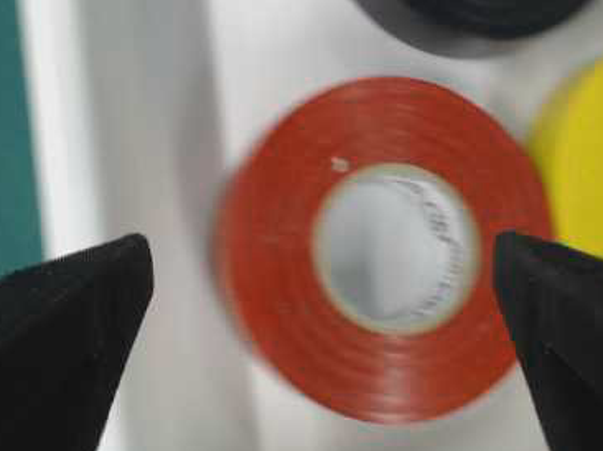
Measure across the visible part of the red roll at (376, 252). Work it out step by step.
Real size ≈ 7.2 cm
Edges: (333, 408), (424, 81)
Size in pixels = √((424 − 333)² + (408 − 81)²) = 339 px
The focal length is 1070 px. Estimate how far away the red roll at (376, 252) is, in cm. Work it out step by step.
Depth = focal length × real size ÷ size in pixels = 1070 × 7.2 ÷ 339 = 22.7 cm
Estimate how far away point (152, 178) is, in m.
0.230
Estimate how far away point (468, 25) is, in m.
0.236
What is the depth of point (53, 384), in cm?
11.9
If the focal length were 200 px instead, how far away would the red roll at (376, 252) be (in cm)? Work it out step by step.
Depth = focal length × real size ÷ size in pixels = 200 × 7.2 ÷ 339 = 4.2 cm
